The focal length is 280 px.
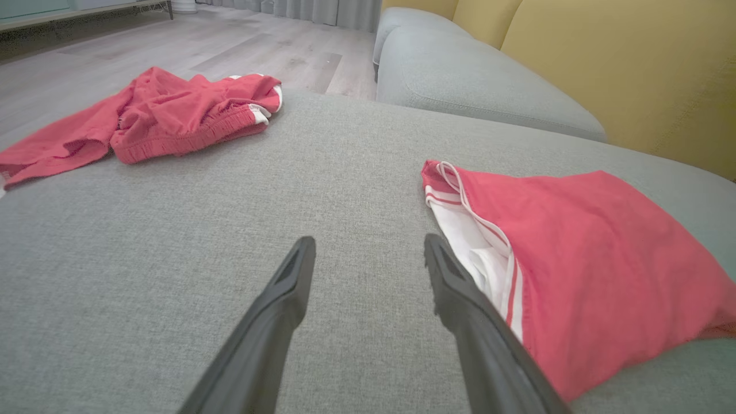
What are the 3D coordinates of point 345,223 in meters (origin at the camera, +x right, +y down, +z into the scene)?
(-0.017, 0.003, 0.219)

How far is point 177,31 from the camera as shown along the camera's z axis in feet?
6.716

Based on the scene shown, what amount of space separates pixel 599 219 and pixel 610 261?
40mm

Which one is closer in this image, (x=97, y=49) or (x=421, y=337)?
(x=421, y=337)

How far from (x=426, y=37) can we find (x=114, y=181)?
1251 mm

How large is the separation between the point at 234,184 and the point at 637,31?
1.065 m

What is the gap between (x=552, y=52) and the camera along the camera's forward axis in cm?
105.0

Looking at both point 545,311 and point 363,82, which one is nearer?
point 545,311

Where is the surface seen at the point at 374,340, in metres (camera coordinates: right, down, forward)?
(0.004, 0.071, 0.165)

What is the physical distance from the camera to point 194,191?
0.735 feet

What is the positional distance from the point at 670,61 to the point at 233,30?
9.208 feet

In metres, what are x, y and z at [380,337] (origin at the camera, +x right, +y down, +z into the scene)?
(0.007, 0.070, 0.166)

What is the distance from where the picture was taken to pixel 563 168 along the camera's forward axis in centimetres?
33.5

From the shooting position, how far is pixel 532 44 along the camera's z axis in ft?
3.903

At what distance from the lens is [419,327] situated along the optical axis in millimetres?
173

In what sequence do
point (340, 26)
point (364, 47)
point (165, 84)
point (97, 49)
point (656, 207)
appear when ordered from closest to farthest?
point (656, 207)
point (165, 84)
point (97, 49)
point (364, 47)
point (340, 26)

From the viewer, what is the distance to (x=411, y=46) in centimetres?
98.7

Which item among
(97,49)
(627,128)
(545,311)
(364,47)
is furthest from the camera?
(364,47)

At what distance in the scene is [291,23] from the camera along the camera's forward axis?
114.93 inches

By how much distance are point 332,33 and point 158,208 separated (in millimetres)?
3251

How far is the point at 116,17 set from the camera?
7.033 ft

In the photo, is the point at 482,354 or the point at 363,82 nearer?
the point at 482,354

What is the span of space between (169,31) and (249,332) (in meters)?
2.839
